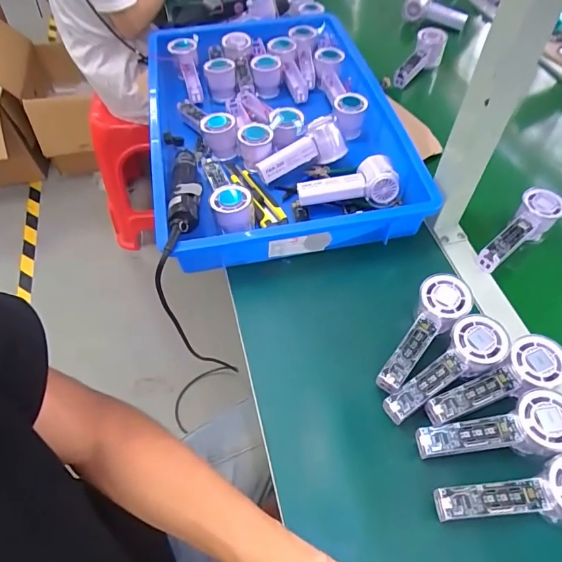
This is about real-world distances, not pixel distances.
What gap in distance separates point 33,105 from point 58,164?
10.95 inches

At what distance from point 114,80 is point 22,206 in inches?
42.51

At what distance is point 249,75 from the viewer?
2.614ft

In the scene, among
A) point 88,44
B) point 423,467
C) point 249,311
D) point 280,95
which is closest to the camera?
point 423,467

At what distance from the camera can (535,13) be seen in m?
0.369

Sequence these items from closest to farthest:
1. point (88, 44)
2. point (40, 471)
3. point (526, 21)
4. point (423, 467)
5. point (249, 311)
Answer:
point (40, 471)
point (526, 21)
point (423, 467)
point (249, 311)
point (88, 44)

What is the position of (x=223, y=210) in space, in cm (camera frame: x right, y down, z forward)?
(-7.6, -9.4, 56.2)

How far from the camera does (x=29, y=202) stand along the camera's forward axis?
6.395 feet

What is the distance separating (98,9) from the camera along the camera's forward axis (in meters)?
1.037

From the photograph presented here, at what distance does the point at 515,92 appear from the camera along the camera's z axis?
17.44 inches

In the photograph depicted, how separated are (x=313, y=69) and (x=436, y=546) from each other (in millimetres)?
787

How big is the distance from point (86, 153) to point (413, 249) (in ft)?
5.782

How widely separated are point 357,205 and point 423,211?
0.353 feet

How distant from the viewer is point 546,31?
1.281ft

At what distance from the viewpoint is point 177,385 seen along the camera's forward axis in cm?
140.1

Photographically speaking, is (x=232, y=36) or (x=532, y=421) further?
(x=232, y=36)

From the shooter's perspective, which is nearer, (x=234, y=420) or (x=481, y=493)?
(x=481, y=493)

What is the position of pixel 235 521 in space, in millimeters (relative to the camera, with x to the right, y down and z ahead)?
(-39, 207, 368)

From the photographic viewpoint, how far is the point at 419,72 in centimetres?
87.1

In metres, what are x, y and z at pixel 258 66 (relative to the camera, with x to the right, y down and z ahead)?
(-0.042, -0.407, 0.796)

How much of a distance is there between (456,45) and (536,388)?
940mm

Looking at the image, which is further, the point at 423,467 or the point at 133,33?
the point at 133,33

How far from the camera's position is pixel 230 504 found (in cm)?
37.9
